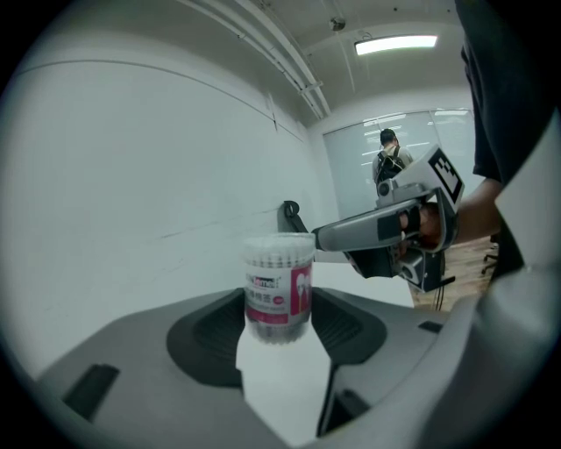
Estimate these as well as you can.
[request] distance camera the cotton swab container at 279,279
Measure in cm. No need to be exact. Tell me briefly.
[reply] It's about 8 cm away.
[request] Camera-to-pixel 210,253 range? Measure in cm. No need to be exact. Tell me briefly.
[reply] I'd say 67 cm.
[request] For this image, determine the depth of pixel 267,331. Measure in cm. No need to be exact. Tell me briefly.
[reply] Depth: 8 cm.
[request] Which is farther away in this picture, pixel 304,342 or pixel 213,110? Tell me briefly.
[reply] It's pixel 213,110.
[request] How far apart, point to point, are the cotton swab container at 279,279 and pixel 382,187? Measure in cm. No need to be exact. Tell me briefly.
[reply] I'd say 18 cm.
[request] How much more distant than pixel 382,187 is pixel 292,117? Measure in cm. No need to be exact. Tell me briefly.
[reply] 177 cm farther.
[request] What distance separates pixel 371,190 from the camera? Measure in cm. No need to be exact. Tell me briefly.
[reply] Approximately 218 cm.
